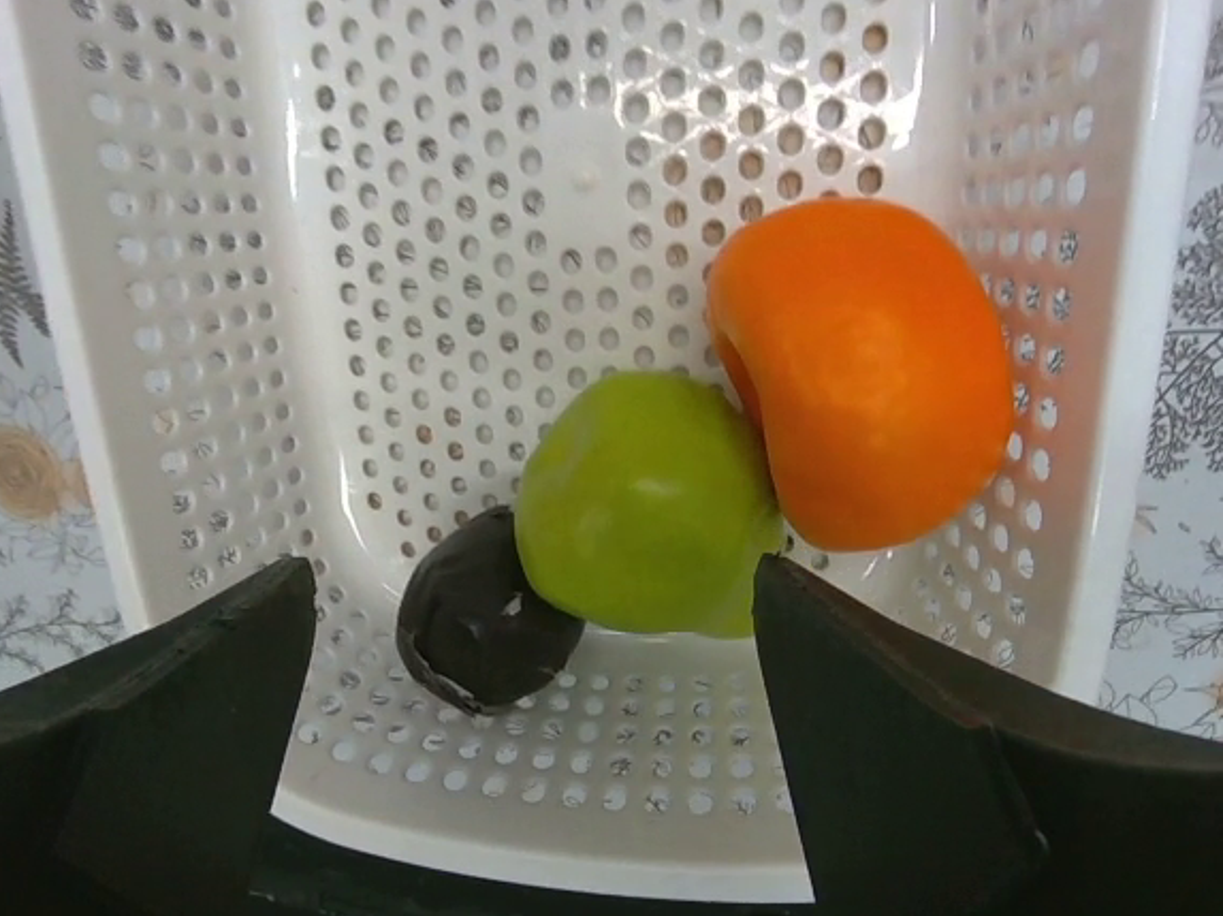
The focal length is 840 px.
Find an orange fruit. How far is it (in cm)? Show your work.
Pixel: (850, 317)
Endpoints: (804, 204), (936, 527)
Span in the image = √((936 − 804)² + (527 − 204)²) = 349 px
Real span ≈ 7.8 cm
Depth = focal length × real span ÷ span in the image = 840 × 7.8 ÷ 349 = 18.8 cm
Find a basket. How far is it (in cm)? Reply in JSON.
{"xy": [361, 203], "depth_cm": 26.6}
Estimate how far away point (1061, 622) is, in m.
0.173
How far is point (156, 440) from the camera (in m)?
0.229
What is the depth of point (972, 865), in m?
0.075
